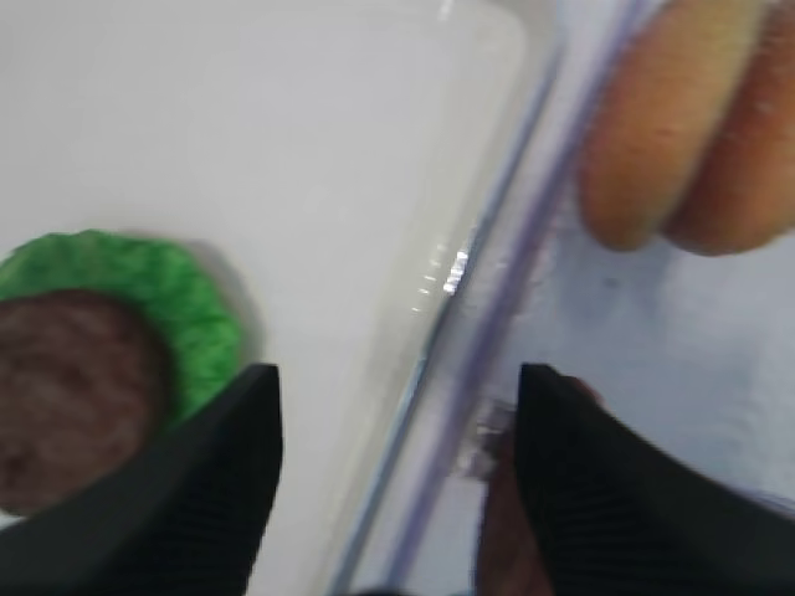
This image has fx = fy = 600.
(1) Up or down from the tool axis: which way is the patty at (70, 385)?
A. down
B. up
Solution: A
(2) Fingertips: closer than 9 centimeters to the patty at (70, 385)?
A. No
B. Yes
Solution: A
